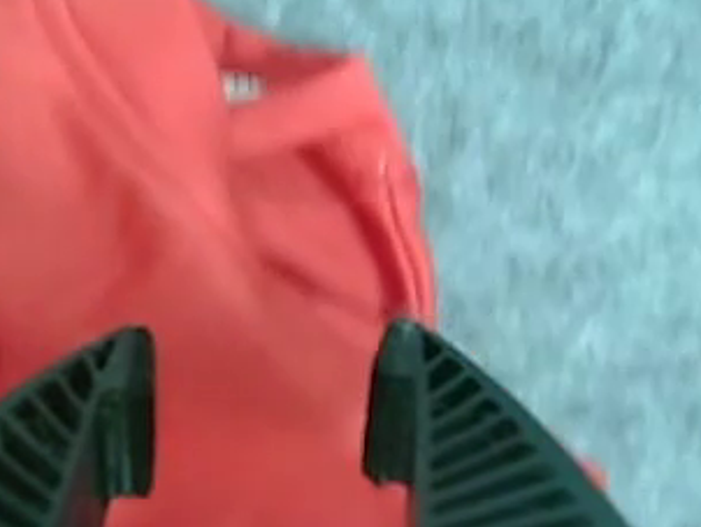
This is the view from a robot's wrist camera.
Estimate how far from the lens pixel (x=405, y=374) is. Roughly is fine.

120 mm

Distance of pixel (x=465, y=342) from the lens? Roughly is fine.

184 mm

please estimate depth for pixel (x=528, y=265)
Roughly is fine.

185 mm

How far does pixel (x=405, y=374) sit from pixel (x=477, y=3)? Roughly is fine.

91 mm

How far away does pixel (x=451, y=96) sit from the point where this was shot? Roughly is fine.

186 mm

